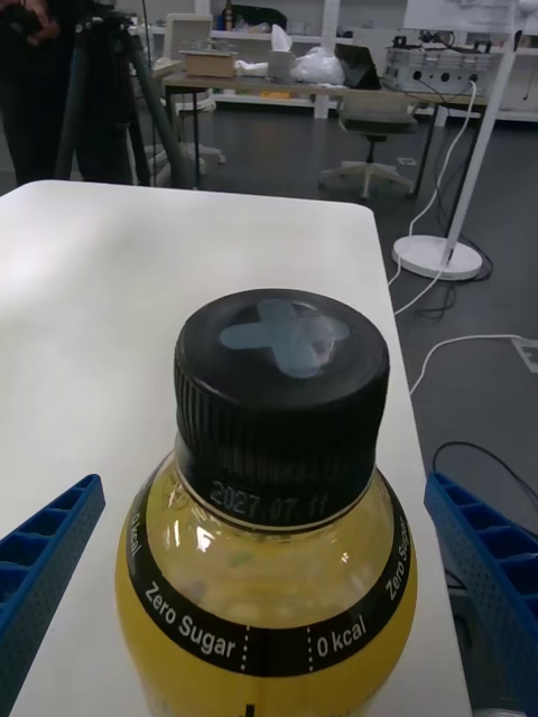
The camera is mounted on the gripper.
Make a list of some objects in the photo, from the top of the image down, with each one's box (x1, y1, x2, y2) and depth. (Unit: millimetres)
- black tripod: [55, 3, 184, 188], 1145 mm
- white office chair: [164, 13, 226, 175], 2897 mm
- white shelf: [151, 26, 166, 35], 4161 mm
- white shelf: [212, 30, 322, 45], 4528 mm
- white lamp stand: [392, 30, 522, 281], 2224 mm
- white plastic bag: [291, 47, 344, 85], 2232 mm
- tissue box: [268, 50, 295, 82], 2282 mm
- white plastic bag: [234, 59, 268, 77], 2327 mm
- wooden desk: [163, 69, 488, 215], 2170 mm
- white office chair: [319, 93, 416, 198], 2750 mm
- white shelf: [213, 93, 314, 109], 5385 mm

